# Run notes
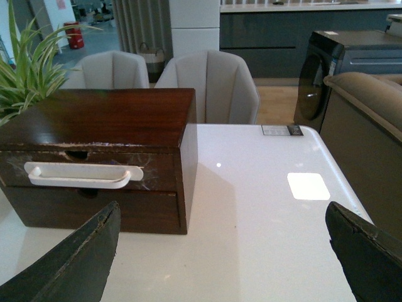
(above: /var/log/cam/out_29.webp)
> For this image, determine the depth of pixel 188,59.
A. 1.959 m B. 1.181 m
B
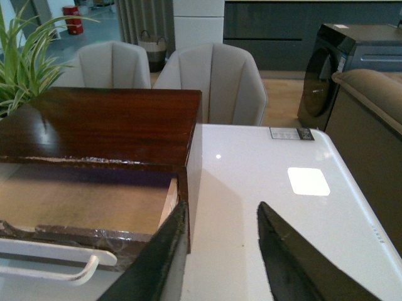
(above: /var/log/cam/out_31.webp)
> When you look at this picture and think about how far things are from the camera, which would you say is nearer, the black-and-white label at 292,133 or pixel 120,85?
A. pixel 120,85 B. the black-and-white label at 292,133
B
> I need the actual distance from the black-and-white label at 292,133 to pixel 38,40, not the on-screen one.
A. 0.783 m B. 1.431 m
A
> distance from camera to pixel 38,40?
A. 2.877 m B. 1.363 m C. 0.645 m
C
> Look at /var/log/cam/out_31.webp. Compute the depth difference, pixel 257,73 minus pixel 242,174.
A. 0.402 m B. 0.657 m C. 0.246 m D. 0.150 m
A
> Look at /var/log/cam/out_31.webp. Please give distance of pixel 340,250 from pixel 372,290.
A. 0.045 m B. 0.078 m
B
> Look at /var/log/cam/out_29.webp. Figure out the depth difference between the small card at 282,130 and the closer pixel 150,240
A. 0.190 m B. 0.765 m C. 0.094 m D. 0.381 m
D
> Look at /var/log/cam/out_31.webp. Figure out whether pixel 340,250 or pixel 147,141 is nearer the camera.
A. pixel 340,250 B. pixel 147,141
B
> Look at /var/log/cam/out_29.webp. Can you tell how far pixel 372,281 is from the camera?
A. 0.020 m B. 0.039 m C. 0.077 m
C
